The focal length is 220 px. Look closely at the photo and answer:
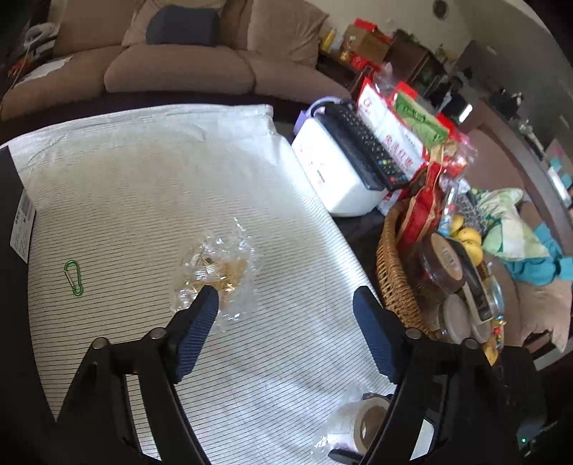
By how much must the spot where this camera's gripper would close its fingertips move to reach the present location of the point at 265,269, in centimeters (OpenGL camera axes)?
(-2.2, -1.2, -13.6)

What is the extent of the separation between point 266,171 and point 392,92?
1.221 ft

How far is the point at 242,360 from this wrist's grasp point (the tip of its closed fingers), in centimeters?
12.3

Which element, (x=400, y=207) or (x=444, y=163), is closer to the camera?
(x=444, y=163)

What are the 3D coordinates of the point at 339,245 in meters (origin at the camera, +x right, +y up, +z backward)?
(0.080, -0.021, -0.313)

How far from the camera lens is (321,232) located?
0.333 m

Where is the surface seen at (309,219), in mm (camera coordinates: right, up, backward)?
(40, 19, -344)

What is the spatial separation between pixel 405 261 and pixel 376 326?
26.6 cm

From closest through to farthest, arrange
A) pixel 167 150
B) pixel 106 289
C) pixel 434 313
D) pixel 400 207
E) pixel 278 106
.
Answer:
pixel 106 289 → pixel 434 313 → pixel 167 150 → pixel 400 207 → pixel 278 106

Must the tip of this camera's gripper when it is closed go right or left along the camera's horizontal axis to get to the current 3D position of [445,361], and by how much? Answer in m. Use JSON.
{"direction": "right", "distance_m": 0.057}

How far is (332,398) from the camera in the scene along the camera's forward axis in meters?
0.197

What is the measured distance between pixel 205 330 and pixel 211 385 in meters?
0.132

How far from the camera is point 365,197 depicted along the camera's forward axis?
31.0 centimetres

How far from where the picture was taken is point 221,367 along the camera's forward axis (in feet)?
0.595

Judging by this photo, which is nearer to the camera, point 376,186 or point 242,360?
point 242,360

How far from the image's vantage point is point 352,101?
1.183 feet

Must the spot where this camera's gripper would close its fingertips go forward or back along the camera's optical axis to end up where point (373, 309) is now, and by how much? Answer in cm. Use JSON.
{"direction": "back", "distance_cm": 4.5}

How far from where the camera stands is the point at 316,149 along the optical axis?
33.9 cm

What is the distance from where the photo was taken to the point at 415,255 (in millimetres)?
278

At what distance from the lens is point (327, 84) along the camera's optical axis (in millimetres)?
1018

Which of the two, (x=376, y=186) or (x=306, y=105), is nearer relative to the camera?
(x=376, y=186)

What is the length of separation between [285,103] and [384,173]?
2.866 feet

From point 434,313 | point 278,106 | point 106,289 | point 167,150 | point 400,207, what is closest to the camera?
point 106,289

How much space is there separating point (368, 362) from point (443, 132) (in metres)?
0.414

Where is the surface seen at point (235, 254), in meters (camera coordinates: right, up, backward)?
(-0.059, -0.028, -0.262)

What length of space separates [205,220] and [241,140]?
0.192 meters

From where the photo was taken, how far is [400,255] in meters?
0.324
